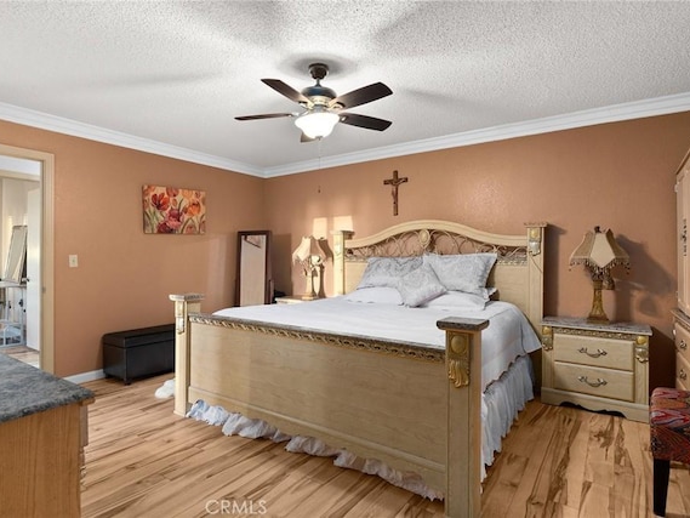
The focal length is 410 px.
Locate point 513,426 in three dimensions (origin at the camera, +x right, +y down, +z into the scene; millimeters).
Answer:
(1212, 1207, 2974)

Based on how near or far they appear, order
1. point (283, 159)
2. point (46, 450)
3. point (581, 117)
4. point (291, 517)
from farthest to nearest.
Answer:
point (283, 159) > point (581, 117) > point (291, 517) > point (46, 450)

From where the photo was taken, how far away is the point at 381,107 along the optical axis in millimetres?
3414

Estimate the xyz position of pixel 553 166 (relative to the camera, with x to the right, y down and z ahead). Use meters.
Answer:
(1.91, -0.84, 3.79)

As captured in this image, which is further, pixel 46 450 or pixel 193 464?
pixel 193 464

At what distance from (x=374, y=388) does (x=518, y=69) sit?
2.27m

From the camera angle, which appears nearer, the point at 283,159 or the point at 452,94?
the point at 452,94

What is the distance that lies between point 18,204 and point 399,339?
21.4ft

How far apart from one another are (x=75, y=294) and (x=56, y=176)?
1.11 metres

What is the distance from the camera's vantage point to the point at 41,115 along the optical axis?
3474mm

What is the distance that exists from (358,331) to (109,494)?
1.56m

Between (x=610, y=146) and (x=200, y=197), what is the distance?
4264 mm

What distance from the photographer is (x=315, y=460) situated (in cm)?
245

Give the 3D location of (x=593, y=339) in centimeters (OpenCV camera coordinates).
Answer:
(193, 62, 323)

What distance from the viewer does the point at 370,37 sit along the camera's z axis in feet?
7.56

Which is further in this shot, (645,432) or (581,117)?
(581,117)

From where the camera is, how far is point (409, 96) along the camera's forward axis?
3.19 m

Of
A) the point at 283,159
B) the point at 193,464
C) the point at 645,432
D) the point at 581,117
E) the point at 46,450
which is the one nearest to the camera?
the point at 46,450

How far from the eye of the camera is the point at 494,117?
369 centimetres

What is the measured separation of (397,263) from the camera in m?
4.26

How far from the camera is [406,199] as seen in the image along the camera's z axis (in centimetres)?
465

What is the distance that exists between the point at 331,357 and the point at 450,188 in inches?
105

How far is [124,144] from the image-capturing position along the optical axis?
414 centimetres
